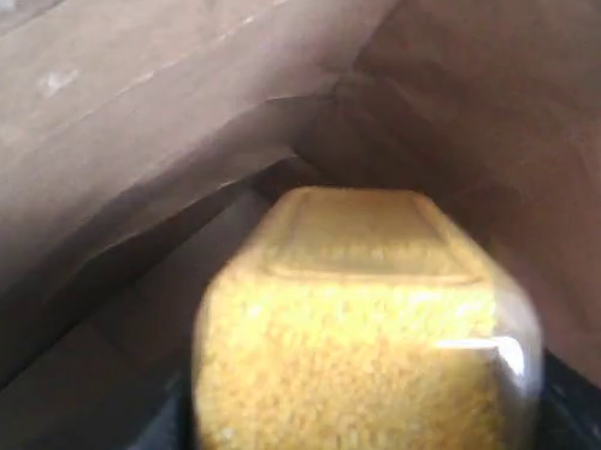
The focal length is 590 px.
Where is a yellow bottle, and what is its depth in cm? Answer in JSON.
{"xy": [363, 369], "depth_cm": 8.2}
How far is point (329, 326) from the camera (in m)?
0.083
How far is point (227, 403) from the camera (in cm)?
8.3
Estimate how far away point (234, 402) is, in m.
0.083
